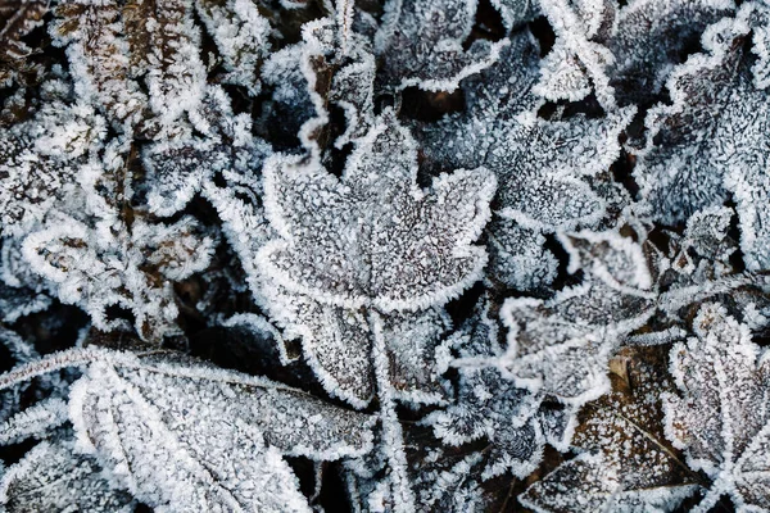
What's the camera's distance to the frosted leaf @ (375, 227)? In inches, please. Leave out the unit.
12.9
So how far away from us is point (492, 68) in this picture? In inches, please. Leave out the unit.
13.3
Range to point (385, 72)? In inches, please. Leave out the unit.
13.4
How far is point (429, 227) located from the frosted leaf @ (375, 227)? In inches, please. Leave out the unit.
0.6
